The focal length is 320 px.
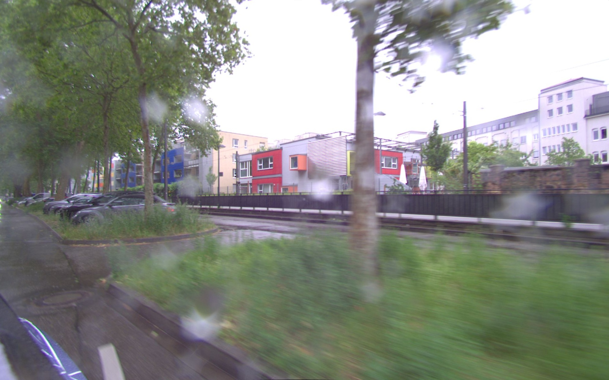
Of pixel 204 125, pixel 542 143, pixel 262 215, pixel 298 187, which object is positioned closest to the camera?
pixel 262 215

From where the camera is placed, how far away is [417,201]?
37.7 ft

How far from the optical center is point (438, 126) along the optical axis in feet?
72.8

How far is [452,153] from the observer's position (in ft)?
72.9

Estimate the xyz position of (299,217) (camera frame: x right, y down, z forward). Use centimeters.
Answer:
(-1, 139, 1616)

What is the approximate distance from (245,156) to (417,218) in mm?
41262

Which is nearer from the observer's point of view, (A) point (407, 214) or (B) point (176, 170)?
(A) point (407, 214)

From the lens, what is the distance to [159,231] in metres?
10.3

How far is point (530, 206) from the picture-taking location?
885 centimetres

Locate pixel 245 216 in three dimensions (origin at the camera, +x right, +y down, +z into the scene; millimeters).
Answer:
(-3300, 1624, 19328)

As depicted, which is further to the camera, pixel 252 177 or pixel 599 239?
pixel 252 177

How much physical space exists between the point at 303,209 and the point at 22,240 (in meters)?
11.1

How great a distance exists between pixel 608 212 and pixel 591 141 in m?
70.6

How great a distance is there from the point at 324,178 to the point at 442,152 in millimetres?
16314

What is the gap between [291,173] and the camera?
3943cm

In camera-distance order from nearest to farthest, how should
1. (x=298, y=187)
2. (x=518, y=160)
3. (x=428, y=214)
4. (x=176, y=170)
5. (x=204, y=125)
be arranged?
(x=428, y=214)
(x=518, y=160)
(x=204, y=125)
(x=298, y=187)
(x=176, y=170)

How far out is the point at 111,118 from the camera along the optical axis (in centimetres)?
1904

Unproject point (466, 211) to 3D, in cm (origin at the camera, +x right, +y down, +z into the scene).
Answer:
(535, 71, 1015)

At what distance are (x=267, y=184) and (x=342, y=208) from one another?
29.1 m

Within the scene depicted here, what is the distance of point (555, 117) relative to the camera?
6499 centimetres

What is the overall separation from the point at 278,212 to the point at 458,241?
524 inches

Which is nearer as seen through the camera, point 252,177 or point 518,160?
point 518,160

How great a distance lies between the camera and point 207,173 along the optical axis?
5502 centimetres
